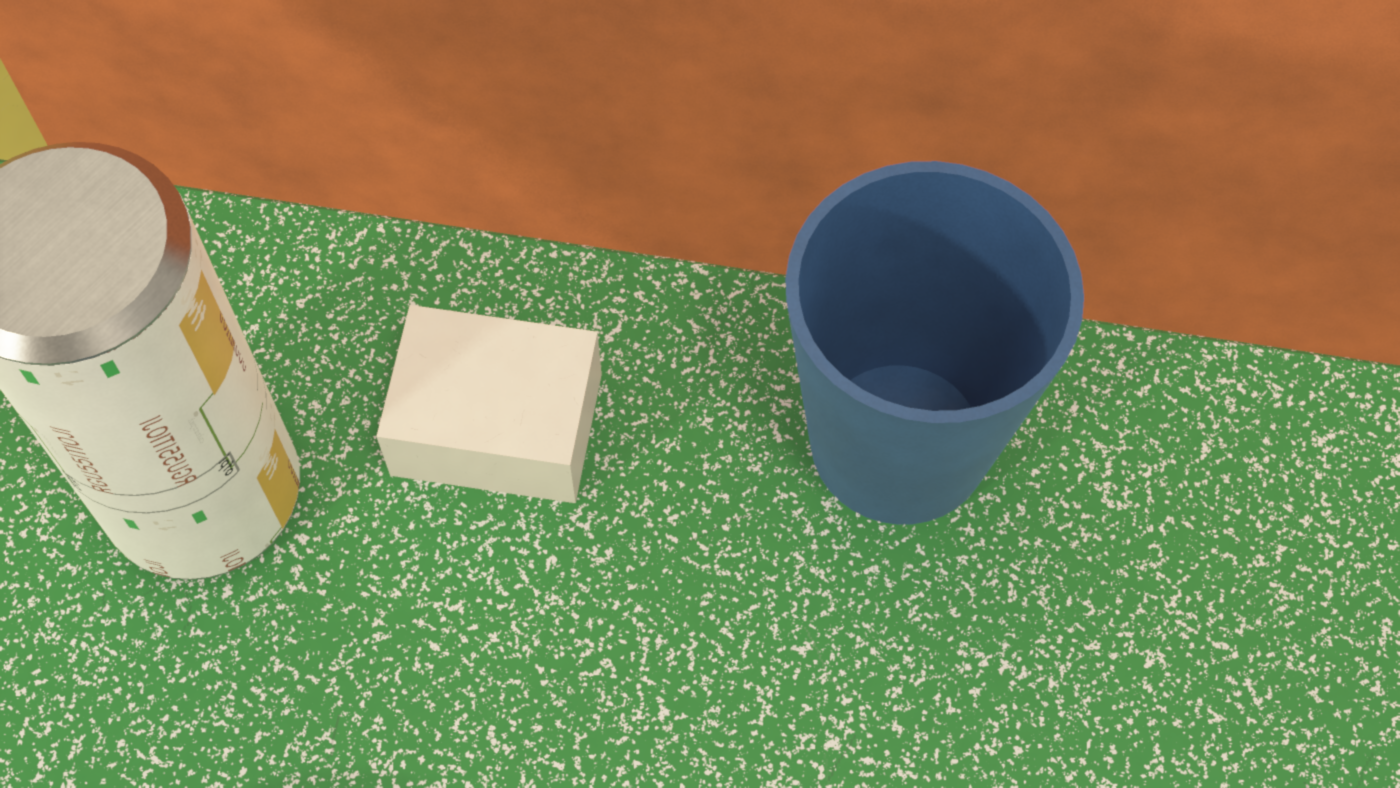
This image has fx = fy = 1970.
The vector from the can at pixel <136, 363> to the cup at pixel <925, 331> has a length of 21.1 cm.
In this image, the depth of point <994, 510> is roughly 52.6 cm.
distance from the block at pixel <491, 403> to point <994, 417> is roughly 13.7 cm
The distance between the lens and the cup at pixel <925, 331> is 52.5 cm.
From the viewpoint, point <891, 159> is farther than the block at pixel <491, 403> by approximately 36.0 cm.
The segment joining point <703, 183> and point <93, 279> has a length of 53.3 cm.
